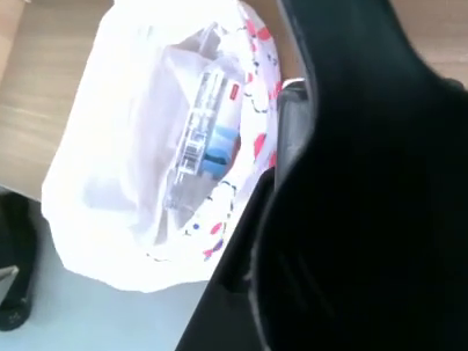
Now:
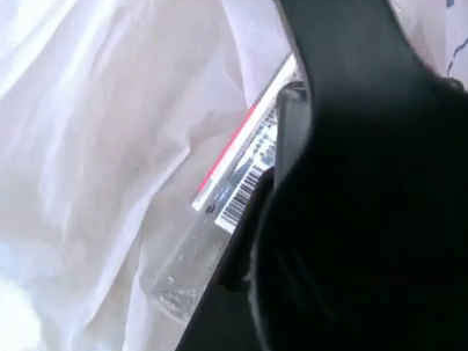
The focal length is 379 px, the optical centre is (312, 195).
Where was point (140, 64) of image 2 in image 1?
[152, 118]
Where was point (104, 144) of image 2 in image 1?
[146, 158]
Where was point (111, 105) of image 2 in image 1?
[144, 140]
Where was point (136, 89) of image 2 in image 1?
[153, 130]
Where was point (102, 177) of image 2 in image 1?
[149, 172]
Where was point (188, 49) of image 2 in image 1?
[169, 105]
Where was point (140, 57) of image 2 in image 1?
[151, 115]
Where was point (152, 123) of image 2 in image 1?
[163, 142]
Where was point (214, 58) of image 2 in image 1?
[181, 105]
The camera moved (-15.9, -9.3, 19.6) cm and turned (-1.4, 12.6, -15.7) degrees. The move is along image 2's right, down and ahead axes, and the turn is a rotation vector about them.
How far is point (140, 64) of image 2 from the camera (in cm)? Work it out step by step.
In image 1: (152, 118)
Lens distortion: small
Without the rotation = (152, 118) rotated by (1.4, -12.6, 15.7) degrees = (75, 40)
Shift in x = 75 - 140 = -65 px
Pixels from centre = 75 - 312 = -237 px
Depth = (focal length * move right - pixels from centre * move ahead) / shift = (379 * (-15.9) - (-237) * 19.6) / (-65) = (-6026.1 - (-4645.2)) / (-65) = -1380.9 / (-65) = 21.2 cm
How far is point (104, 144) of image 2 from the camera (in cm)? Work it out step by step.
In image 1: (146, 158)
Lens distortion: small
Without the rotation = (146, 158) rotated by (1.4, -12.6, 15.7) degrees = (55, 81)
Shift in y = 81 - 144 = -63 px
Pixels from centre = 81 - 195 = -114 px
Depth = (focal length * move down - pixels from centre * move ahead) / shift = (379 * (-9.3) - (-114) * 19.6) / (-63) = (-3524.7 - (-2234.4)) / (-63) = -1290.3 / (-63) = 20.5 cm
